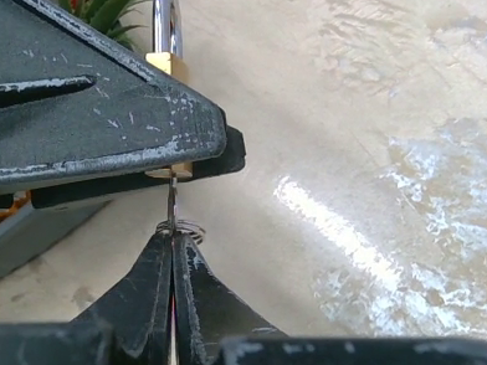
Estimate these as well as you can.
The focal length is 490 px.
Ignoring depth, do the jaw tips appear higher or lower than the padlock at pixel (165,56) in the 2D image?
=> In the 2D image, the jaw tips appear lower than the padlock at pixel (165,56).
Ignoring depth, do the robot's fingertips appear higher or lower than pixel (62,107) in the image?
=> The robot's fingertips are lower in the image.
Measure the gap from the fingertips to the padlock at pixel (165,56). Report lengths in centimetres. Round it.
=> Around 6 cm to the padlock at pixel (165,56).
